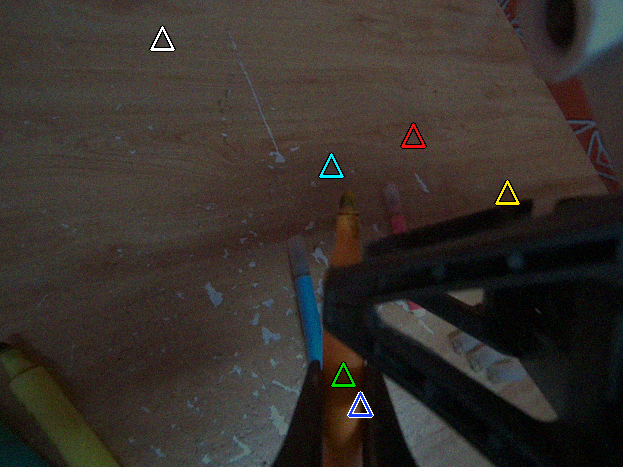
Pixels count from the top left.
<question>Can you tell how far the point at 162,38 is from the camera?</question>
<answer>11.6 inches.</answer>
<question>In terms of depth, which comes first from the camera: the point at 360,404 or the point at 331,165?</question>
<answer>The point at 360,404.</answer>
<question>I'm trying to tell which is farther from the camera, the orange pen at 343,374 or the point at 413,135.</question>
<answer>The point at 413,135.</answer>
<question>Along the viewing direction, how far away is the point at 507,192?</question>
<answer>13.3 inches.</answer>
